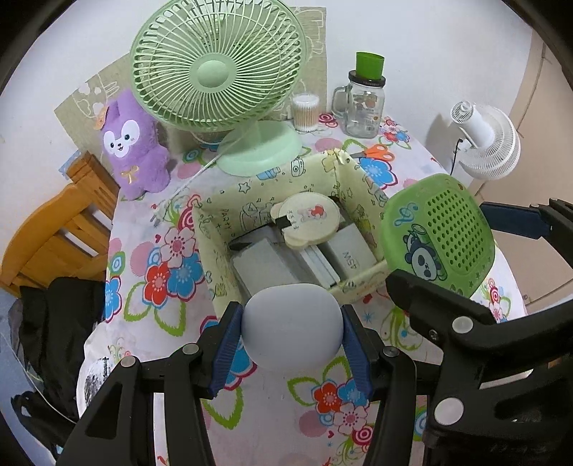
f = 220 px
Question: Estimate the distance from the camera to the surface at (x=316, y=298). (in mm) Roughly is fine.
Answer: around 110mm

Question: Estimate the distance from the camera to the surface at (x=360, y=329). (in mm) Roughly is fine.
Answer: around 90mm

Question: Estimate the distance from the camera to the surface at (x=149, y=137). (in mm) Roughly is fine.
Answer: around 308mm

